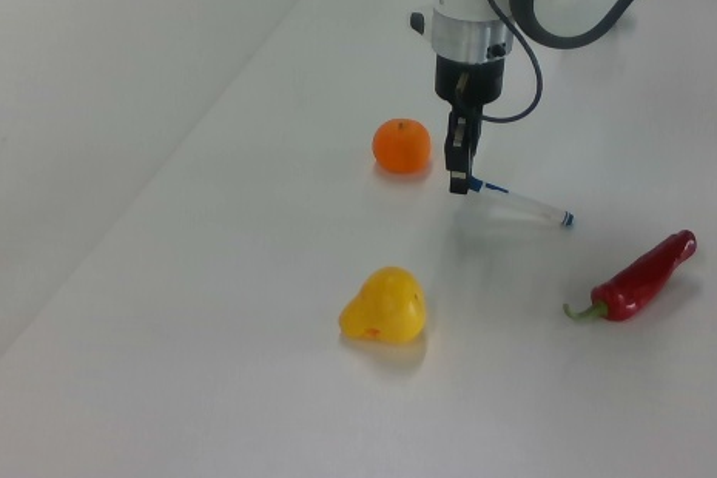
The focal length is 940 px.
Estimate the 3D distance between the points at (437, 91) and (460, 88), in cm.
3.5
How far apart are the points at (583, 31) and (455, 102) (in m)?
0.194
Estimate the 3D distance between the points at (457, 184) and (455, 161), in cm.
5.7
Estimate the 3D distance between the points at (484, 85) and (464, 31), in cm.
7.0
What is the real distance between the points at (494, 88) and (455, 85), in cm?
4.3
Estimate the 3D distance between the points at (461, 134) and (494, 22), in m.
0.131
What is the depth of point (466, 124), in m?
1.024
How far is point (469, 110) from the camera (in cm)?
102.0
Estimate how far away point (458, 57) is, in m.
0.986
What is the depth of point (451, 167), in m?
1.060
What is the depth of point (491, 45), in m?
0.976
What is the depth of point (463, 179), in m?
1.084
